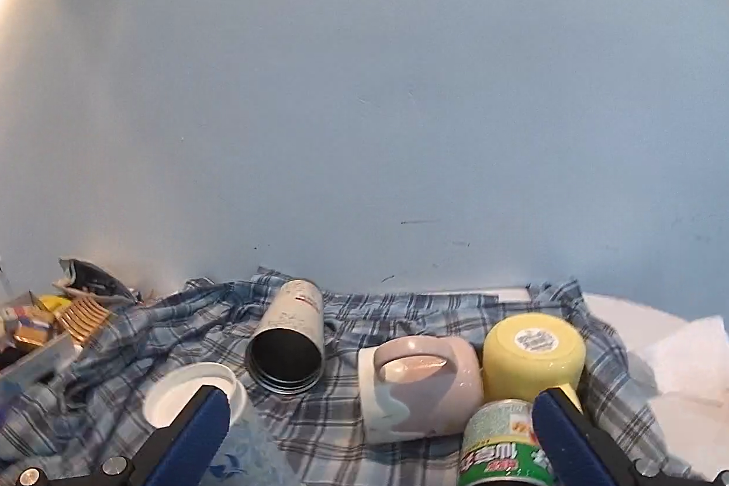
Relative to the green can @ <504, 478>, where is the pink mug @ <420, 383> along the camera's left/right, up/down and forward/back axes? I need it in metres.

left by 0.041, up by 0.039, forward by 0.077

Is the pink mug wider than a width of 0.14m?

no

